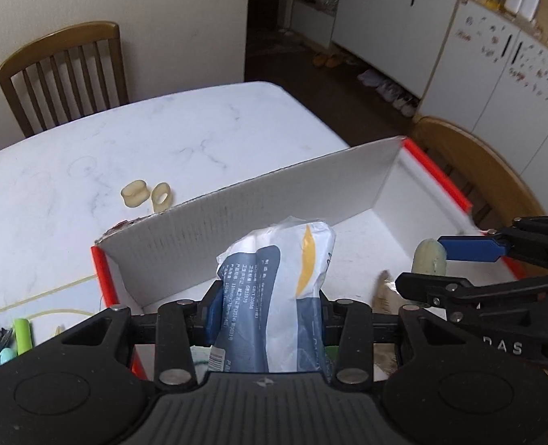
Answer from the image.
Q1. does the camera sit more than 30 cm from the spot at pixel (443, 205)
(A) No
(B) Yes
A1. A

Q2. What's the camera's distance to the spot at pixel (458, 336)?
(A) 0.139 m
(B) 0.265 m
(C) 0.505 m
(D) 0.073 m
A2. D

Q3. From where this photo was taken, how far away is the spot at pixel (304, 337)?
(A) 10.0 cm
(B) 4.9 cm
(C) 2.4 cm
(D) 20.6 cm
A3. A

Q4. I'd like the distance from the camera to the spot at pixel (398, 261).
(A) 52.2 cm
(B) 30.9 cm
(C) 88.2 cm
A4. B

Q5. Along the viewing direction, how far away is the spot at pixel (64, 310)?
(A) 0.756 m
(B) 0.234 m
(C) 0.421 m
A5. B

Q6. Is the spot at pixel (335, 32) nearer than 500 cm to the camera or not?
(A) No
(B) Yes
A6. B

